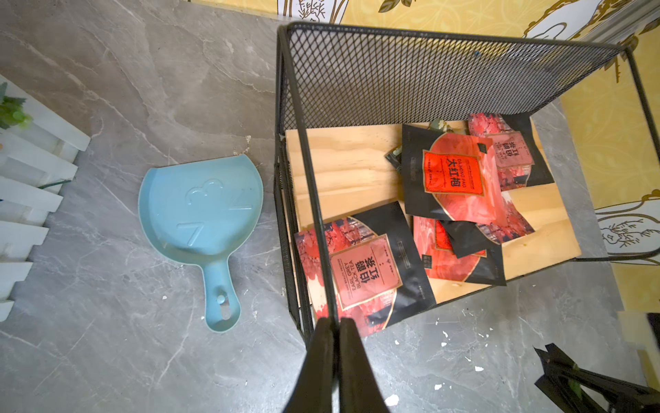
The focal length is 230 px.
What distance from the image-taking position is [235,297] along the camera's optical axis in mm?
269

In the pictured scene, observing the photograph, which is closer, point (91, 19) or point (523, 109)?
point (523, 109)

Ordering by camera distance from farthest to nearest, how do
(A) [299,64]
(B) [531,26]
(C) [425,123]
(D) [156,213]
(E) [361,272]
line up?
(B) [531,26] → (D) [156,213] → (C) [425,123] → (E) [361,272] → (A) [299,64]

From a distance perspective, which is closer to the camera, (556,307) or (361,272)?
(361,272)

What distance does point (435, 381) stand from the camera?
0.332m

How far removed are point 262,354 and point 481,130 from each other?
0.343 meters

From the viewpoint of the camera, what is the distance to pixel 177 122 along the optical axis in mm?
324

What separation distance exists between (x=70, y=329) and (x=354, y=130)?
14.22 inches

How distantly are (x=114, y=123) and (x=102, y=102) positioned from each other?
0.033 metres

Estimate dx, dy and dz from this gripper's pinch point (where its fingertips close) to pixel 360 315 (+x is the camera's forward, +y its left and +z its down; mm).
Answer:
(64, -21, 23)

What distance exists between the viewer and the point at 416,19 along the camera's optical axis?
472 mm

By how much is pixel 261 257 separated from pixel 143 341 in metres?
0.151

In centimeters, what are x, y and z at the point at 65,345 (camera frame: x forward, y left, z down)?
(24.7, 28.4, 14.5)

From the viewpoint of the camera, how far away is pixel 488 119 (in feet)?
0.773

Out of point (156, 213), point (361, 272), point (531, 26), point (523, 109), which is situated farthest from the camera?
point (531, 26)

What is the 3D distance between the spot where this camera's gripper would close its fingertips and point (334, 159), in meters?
0.120

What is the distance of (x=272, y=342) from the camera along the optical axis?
0.292m

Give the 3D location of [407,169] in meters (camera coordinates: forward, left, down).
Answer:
(0.193, -0.064, -0.025)

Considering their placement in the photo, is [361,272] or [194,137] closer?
[361,272]

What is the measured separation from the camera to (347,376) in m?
0.065

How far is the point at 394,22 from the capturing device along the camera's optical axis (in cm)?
47.1

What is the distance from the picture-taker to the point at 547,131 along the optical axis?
20.03 inches

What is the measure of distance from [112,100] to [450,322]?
0.567 m

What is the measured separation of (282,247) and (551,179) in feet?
1.036

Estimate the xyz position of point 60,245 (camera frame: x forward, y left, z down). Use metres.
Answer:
(0.264, 0.311, 0.048)

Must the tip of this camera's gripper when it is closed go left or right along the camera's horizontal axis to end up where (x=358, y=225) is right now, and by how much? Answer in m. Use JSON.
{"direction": "right", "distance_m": 0.021}

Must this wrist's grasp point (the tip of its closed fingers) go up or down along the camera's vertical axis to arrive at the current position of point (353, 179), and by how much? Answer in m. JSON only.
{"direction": "up", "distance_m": 0.067}
